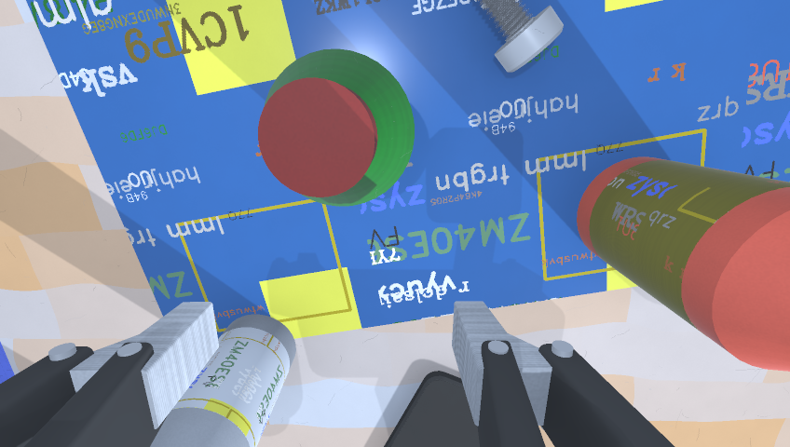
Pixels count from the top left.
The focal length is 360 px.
With a tolerance of 3.9 cm, is the gripper pointed at the bottle at (233, 387)?
A) Yes
B) No
B)

For the fingertips to meet the bottle at (336, 128), what sideways, vertical and forward/back shift is required?
A) right 0.4 cm, then down 6.0 cm, then back 0.5 cm
B) right 0.4 cm, then up 6.0 cm, then back 0.5 cm
B)

If you want to line up with the bottle at (700, 249), is it a left or a right move?
A) left
B) right
B)

To aim at the bottle at (700, 249), must I shift up or down in what my camera sees?
A) down
B) up
B)

What left/right and up/down correction puts the spot at (106, 38) dead ahead of the jaws?
A) right 13.1 cm, then up 10.3 cm
B) right 13.1 cm, then down 10.3 cm
C) left 13.1 cm, then down 10.3 cm
D) left 13.1 cm, then up 10.3 cm
D)

